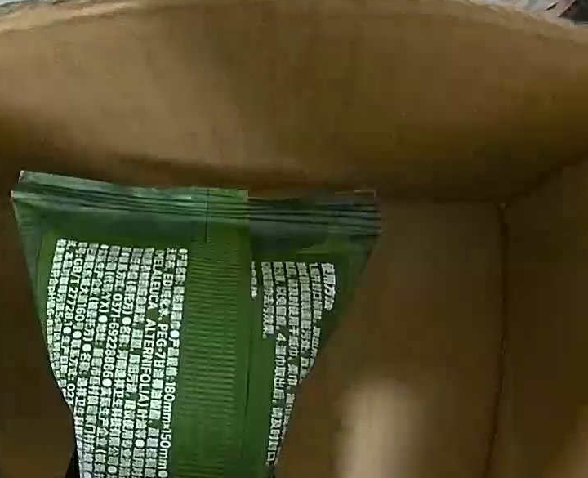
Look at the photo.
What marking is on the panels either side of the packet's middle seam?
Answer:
Small white printed text
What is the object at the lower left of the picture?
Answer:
A green plastic packet
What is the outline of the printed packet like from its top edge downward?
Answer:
Wide at the top, narrowing downward
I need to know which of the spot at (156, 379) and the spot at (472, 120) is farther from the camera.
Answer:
the spot at (472, 120)
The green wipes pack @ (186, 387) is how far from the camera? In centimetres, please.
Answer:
8.6 centimeters
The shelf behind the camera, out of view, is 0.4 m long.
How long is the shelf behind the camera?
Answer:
The shelf behind the camera is 0.4 m long.
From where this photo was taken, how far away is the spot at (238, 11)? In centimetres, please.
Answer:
7.9 centimeters
